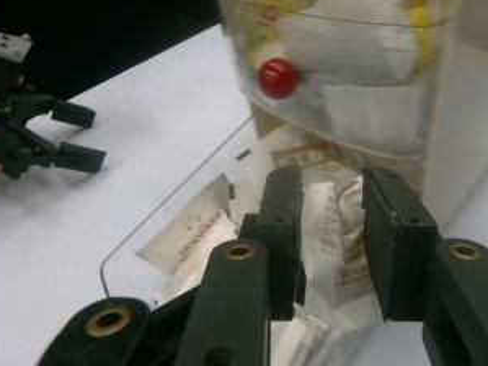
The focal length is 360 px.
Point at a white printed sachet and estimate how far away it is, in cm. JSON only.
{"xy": [337, 234], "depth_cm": 9.1}
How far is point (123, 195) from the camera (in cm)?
31.2
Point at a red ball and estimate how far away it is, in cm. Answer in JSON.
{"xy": [276, 75], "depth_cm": 14.5}
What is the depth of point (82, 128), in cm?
39.9
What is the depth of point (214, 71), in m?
0.461
